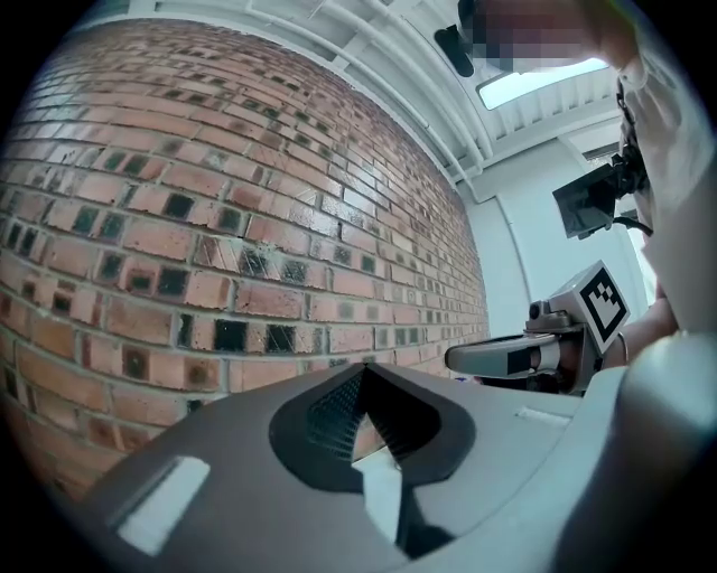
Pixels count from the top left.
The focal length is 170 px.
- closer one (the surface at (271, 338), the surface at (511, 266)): the surface at (271, 338)
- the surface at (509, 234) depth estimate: 1.18 m
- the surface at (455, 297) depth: 0.77 m
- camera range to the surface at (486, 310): 1.22 m
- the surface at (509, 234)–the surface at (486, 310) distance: 0.71 m
